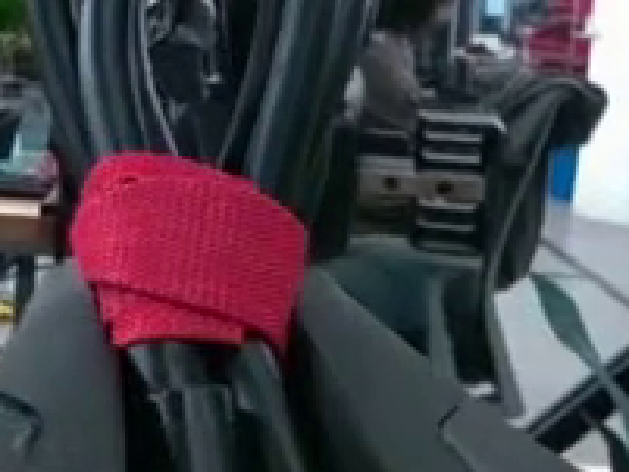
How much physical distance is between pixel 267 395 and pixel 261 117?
0.030 m

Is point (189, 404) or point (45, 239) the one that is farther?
point (45, 239)

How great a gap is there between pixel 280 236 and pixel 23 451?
3.8 cm

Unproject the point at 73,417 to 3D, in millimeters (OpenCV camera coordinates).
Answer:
(-18, 13, 73)

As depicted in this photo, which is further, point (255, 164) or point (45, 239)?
point (45, 239)

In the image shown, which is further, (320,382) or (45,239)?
(45,239)

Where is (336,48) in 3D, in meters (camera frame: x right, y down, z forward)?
(0.002, -0.020, 0.110)

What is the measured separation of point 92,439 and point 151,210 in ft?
0.098

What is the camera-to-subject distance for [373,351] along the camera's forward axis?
0.292ft

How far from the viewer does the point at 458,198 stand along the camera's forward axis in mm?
416

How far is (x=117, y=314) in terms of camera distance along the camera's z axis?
9.2 cm

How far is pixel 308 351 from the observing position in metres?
0.091

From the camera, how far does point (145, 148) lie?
0.104 metres

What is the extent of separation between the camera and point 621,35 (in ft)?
16.423

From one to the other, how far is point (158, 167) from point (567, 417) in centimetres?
60.7

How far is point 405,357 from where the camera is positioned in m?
0.088

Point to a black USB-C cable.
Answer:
[183, 17]

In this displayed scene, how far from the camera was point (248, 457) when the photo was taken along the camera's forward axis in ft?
0.285
